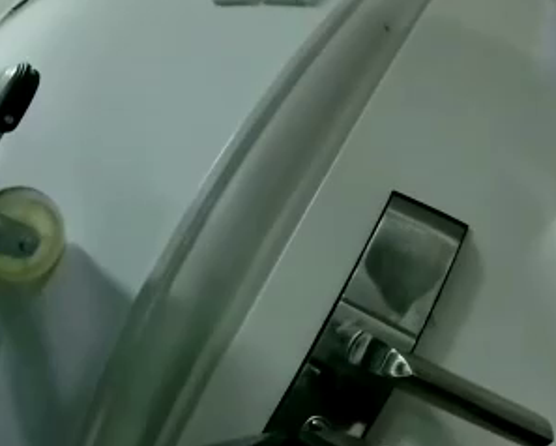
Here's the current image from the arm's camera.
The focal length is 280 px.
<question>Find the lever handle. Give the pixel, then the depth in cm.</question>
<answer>(x=468, y=401), 10.7cm</answer>
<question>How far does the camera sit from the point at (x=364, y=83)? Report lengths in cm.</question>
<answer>About 28.9cm.</answer>
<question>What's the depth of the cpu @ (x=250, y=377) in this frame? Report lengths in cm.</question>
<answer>No cpu in view, so I can't say.</answer>
